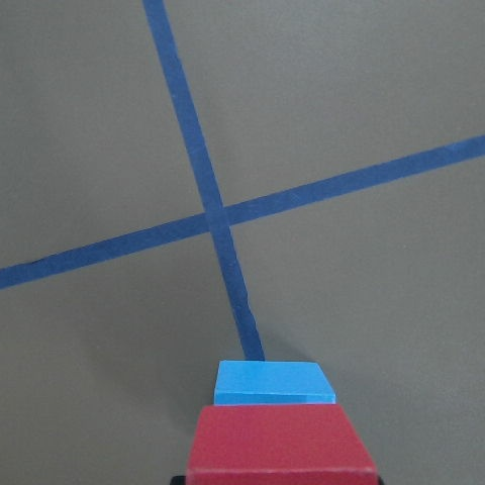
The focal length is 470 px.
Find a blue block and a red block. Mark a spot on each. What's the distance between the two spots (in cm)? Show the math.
Blue block: at (238, 389), depth ≈ 19.2 cm
Red block: at (293, 444), depth ≈ 13.4 cm
Offset across the image ≈ 1.6 cm
Depth offset = 19.2 − 13.4 = 5.8 cm
Total distance = √(offset across the image² + depth offset²) = √(1.6² + 5.8²) = 6.0 cm
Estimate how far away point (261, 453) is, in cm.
12.9
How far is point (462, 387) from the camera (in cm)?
23.9
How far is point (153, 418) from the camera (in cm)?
24.0
